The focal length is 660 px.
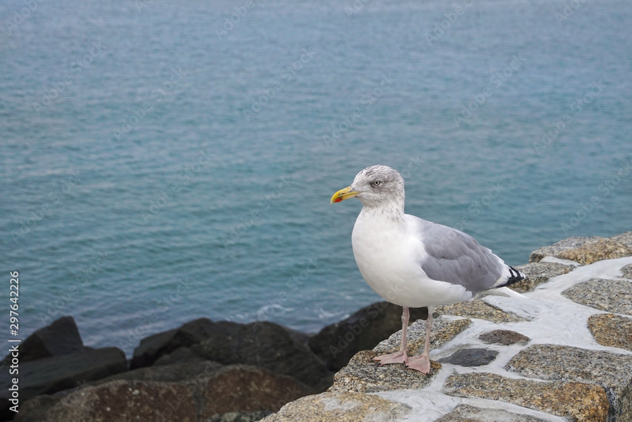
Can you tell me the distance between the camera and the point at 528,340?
14.2ft

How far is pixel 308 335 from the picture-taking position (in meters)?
13.4

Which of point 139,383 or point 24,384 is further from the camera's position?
point 24,384

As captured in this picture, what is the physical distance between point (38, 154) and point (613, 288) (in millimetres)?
26444

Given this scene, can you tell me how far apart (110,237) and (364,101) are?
1745 cm

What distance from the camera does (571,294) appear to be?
4.98 metres

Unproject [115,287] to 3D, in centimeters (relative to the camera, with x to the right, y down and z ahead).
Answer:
(-584, 223, 1916)

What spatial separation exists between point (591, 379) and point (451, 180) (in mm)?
23208

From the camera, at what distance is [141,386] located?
21.6ft

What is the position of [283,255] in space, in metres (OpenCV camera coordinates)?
(-1.07, 1.45, 21.53)

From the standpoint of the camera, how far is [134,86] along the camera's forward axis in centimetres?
3706

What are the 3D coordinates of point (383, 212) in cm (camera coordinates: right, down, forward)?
(40, 1, 389)

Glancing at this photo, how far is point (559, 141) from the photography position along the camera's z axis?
98.8 ft

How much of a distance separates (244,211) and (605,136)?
56.3 ft

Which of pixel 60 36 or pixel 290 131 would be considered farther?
pixel 60 36

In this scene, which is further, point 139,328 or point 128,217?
point 128,217

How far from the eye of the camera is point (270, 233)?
76.9 ft

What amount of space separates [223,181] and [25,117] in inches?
445

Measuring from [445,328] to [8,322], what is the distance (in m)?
14.8

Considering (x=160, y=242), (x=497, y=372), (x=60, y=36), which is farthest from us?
(x=60, y=36)

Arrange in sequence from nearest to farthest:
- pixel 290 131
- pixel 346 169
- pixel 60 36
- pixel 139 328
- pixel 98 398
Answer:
1. pixel 98 398
2. pixel 139 328
3. pixel 346 169
4. pixel 290 131
5. pixel 60 36

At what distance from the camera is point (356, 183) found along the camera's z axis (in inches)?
153

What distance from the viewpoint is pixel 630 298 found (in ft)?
15.9
